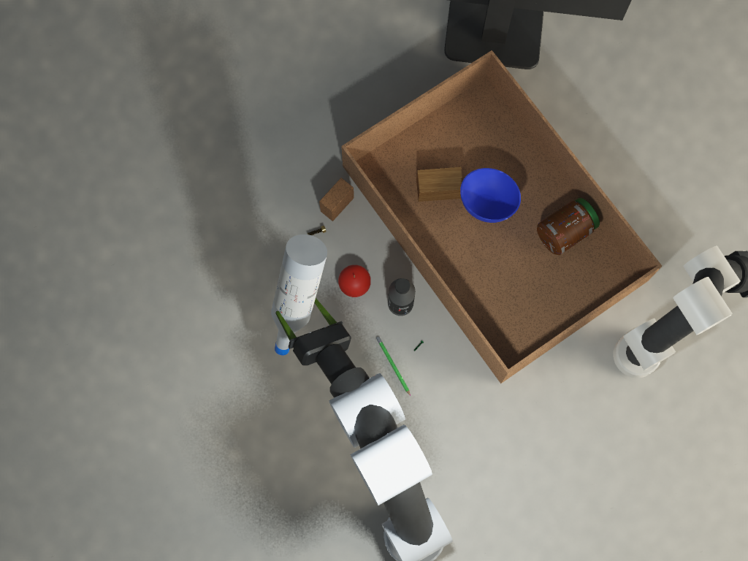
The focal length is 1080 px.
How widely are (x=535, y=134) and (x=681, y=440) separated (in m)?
0.736

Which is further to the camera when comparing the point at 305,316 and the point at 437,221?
the point at 437,221

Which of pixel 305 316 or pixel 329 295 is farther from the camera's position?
pixel 329 295

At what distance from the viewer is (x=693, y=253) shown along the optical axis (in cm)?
238.1

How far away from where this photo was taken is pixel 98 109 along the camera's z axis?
2466 millimetres

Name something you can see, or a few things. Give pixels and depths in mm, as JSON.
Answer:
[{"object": "pencil", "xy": [393, 365], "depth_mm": 2305}, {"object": "bowl", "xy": [490, 195], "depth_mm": 2381}]

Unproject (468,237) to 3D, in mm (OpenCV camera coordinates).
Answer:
(209, -94, 2386)

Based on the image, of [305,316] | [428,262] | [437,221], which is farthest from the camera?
[437,221]

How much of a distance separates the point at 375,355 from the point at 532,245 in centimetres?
42.6

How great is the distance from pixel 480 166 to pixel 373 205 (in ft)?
0.856

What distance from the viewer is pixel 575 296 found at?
7.713 feet

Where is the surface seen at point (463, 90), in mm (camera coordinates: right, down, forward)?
(205, -434, 2473)

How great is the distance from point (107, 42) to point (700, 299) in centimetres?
145.9

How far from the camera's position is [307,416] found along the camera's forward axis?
89.89 inches

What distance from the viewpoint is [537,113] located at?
234.0cm

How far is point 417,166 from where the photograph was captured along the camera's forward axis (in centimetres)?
242.9

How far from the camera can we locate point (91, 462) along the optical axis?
2.256 metres

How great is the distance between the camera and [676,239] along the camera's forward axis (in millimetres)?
2389
